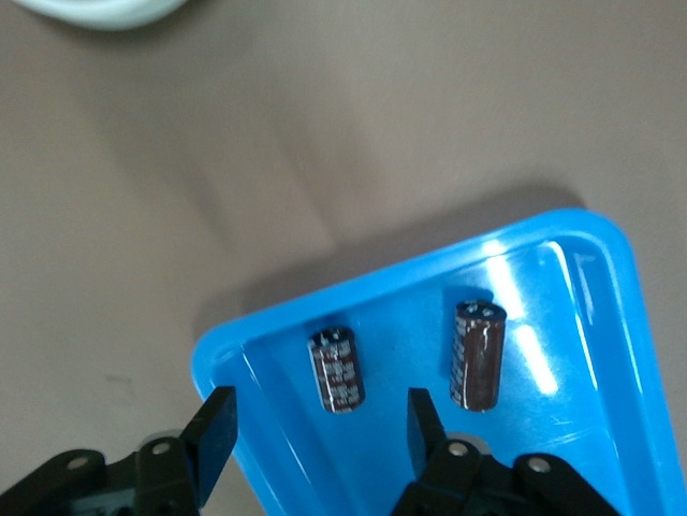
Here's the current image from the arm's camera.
> Camera-wise, the spot at pixel x=123, y=433 or the spot at pixel x=362, y=120, which is closer?
The spot at pixel x=362, y=120.
> what depth is the spot at pixel x=345, y=140 at
About 238 mm.
> Need depth of the spot at pixel x=48, y=28 from the camera.
About 233 mm.
> Checking: how far is the spot at pixel x=298, y=258 from my camera right now?
About 262 mm.
> Give me the range from the camera to the spot at pixel x=293, y=111.
About 235 mm.
> what depth is the spot at pixel x=443, y=149 at
About 234 mm.
